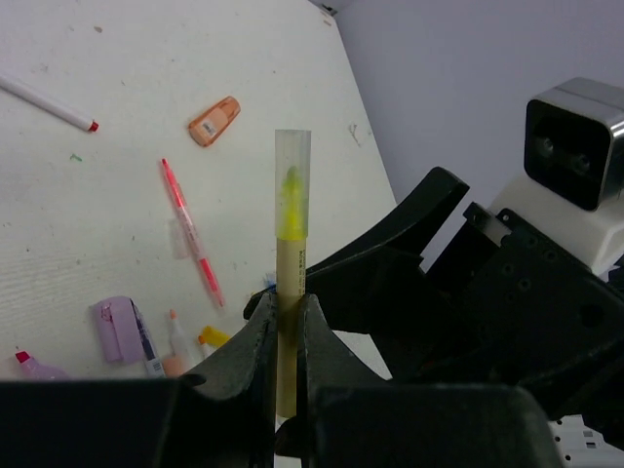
Guess how far point 123,70 is from the lens.

About 32.3 cm.

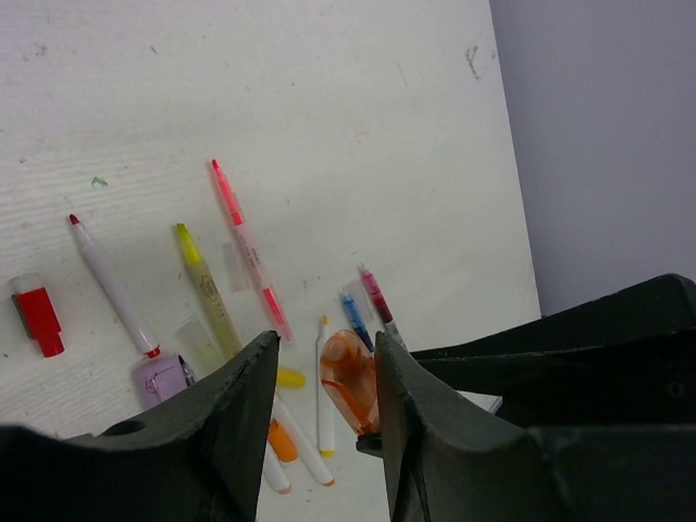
Guess how far point 414,475 is from the lens.

About 7.2 cm.

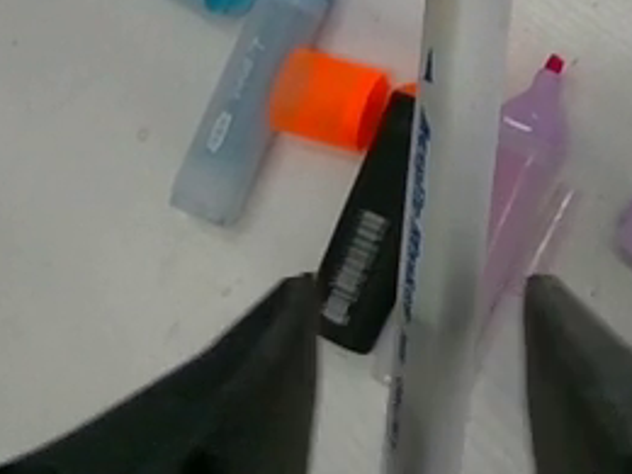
Guess how far point 159,312 is from the lens.

About 31.4 cm.

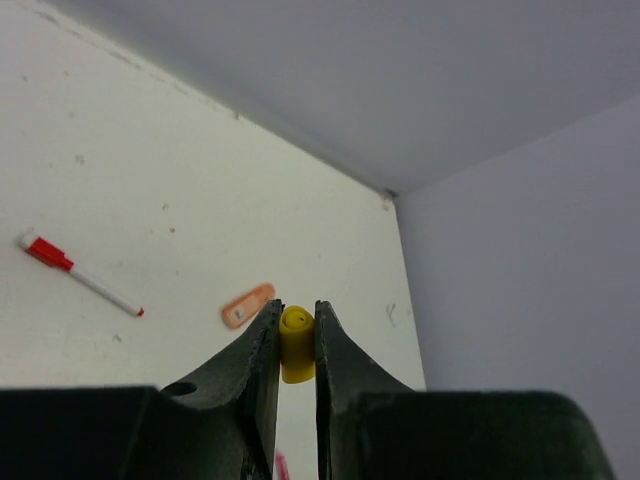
Guess how far point 355,270 is from the lens.

About 67.3 cm.

